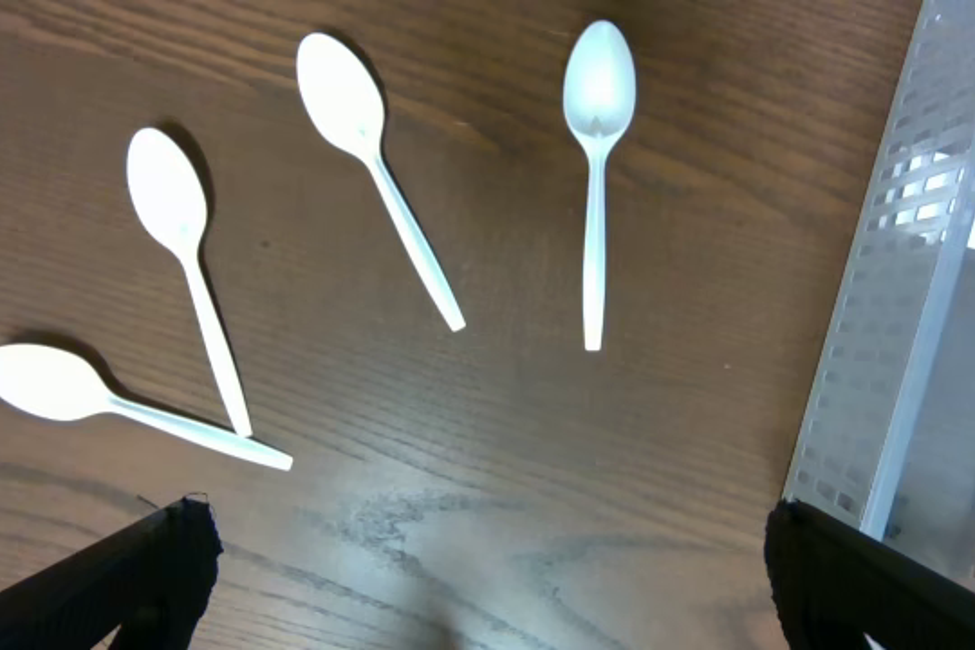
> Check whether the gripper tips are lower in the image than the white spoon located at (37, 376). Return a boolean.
true
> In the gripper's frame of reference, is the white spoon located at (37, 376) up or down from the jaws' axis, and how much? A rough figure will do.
down 0.09 m
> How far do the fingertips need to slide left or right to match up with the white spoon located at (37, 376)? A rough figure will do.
left 0.24 m
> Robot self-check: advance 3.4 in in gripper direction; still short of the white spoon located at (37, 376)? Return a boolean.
true
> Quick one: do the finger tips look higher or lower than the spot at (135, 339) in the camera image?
lower
